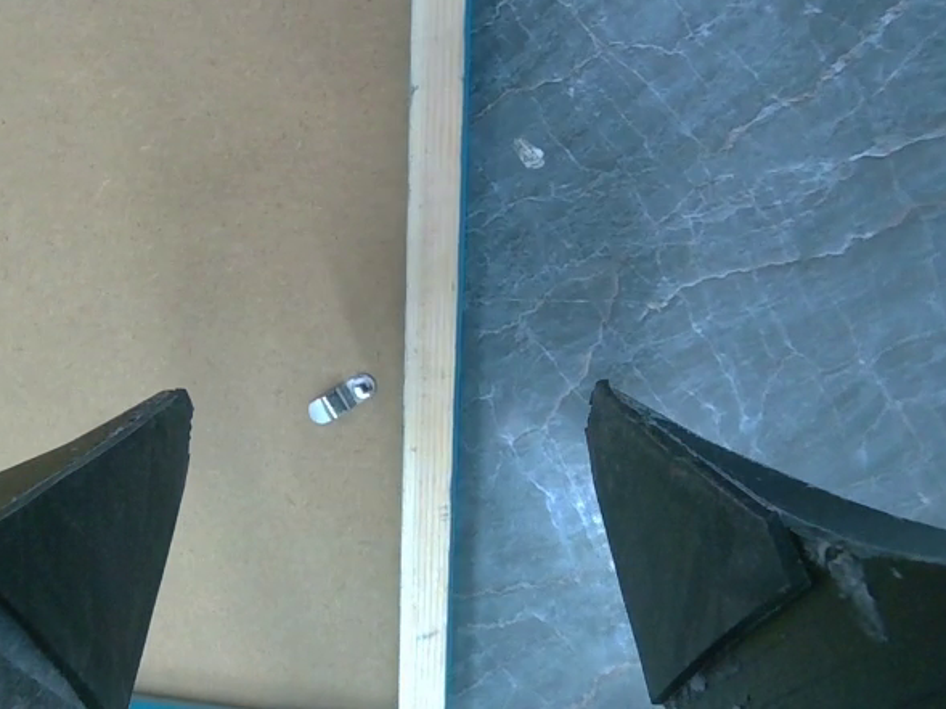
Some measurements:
- What's the forward offset of the small metal clip from the fingertips along the tool axis in inches?
- ~1.6 inches.
- How far must I push the gripper forward so the fingertips line up with the brown backing board at pixel (60, 134) in inches?
- ~4.3 inches.
- right shift needed to reach the small metal clip? Answer yes or no.
- No.
- Sideways distance, fingertips to the brown backing board at pixel (60, 134) in inches?
- Left: 4.2 inches.
